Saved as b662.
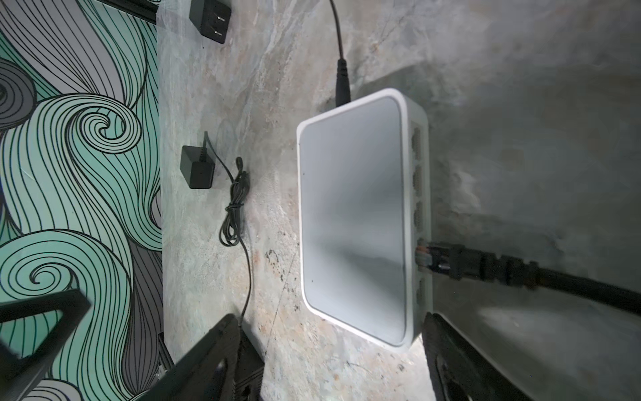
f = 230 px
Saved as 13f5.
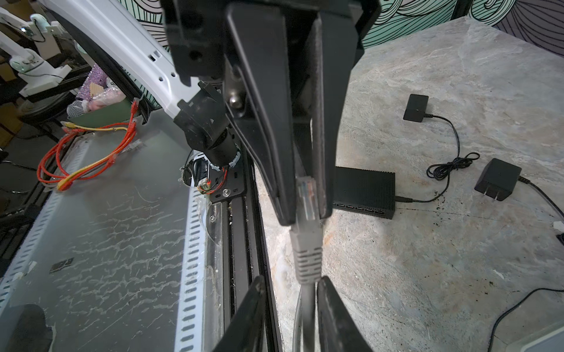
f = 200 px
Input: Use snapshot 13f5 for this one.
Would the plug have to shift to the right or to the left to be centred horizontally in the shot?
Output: left
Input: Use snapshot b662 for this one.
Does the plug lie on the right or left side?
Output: right
